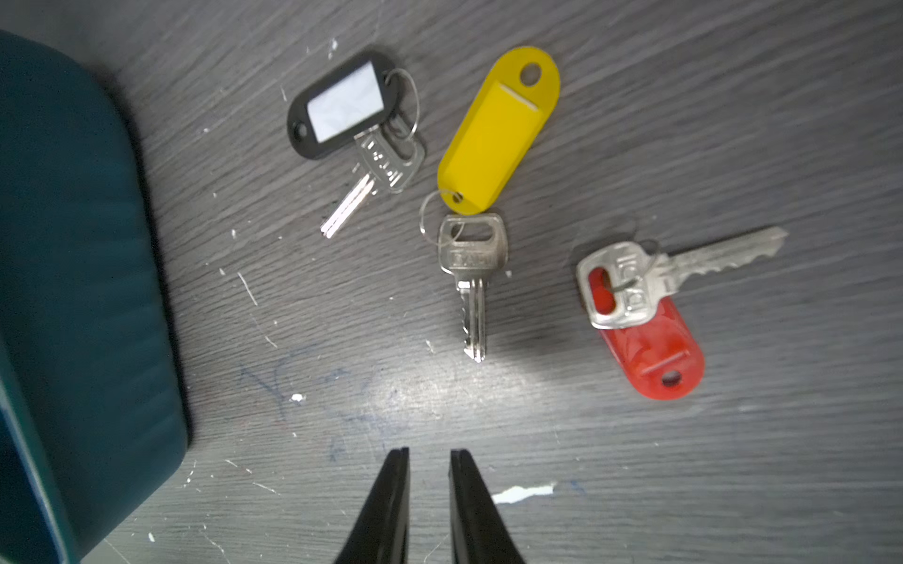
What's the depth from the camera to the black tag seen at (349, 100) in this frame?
11.1 centimetres, roughly.
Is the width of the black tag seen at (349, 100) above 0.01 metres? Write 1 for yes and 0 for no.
1
